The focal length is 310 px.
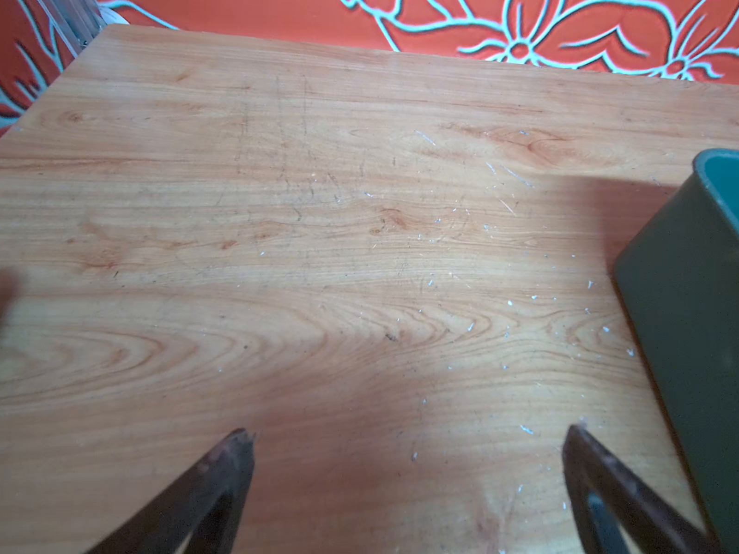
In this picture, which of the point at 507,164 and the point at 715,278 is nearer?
the point at 715,278

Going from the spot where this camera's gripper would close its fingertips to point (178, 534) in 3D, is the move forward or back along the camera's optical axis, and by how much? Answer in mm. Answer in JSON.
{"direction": "back", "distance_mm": 22}

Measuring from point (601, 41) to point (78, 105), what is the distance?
0.566 m

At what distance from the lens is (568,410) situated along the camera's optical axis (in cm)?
16.4

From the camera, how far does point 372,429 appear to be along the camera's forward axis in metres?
0.160

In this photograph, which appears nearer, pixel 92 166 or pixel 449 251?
pixel 449 251

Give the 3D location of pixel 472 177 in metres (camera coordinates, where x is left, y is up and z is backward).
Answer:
(-0.089, 0.080, -0.254)

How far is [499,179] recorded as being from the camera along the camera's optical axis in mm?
254

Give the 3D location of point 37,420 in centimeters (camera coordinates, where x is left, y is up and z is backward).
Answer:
(15.2, -6.2, -16.4)

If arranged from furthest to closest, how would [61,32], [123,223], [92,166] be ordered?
[61,32] → [92,166] → [123,223]

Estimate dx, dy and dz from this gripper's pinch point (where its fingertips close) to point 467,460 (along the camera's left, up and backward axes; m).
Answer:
(-0.040, -0.037, -0.058)

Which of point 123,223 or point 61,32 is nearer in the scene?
point 123,223

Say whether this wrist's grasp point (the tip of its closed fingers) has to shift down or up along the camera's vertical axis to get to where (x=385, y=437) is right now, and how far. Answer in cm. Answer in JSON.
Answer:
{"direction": "down", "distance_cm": 2.7}

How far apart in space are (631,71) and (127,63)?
0.604 m

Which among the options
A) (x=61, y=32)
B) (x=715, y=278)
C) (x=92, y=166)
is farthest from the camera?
(x=61, y=32)

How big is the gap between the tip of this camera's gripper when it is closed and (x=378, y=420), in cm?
7.0

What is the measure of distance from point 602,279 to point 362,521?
0.680 ft

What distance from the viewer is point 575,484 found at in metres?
0.083

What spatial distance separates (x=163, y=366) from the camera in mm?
176

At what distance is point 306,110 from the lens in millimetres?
292

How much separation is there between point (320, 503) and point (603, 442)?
0.148 meters

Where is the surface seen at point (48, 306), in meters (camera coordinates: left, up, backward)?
(0.175, -0.015, -0.192)

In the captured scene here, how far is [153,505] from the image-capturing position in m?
0.072

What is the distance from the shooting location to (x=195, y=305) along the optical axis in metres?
0.193

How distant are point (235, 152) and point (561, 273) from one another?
0.265 m

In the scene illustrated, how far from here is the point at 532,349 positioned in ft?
0.593

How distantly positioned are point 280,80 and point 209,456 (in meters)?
0.327
